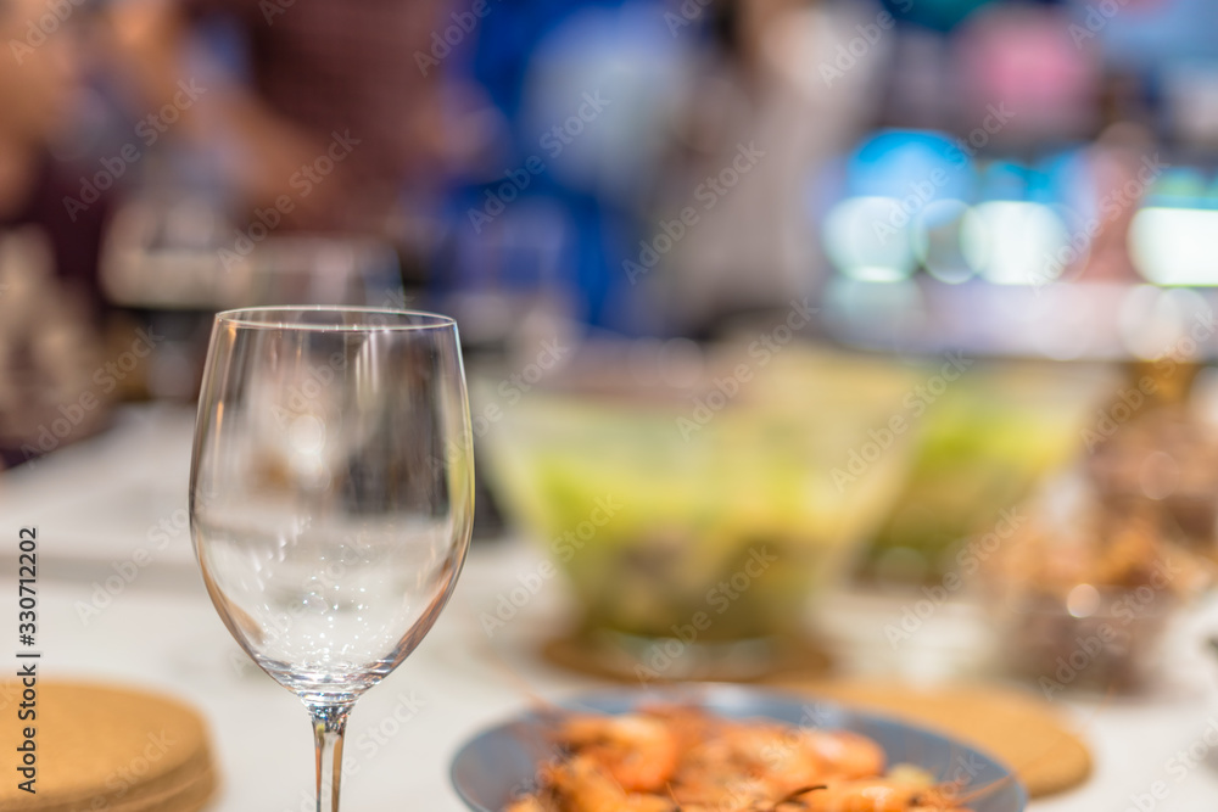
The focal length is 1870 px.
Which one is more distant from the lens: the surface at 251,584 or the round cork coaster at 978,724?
the round cork coaster at 978,724

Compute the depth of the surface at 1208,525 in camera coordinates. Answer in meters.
1.10 m

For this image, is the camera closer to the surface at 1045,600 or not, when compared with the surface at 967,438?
yes

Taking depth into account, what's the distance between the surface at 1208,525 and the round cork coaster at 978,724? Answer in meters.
0.28 m

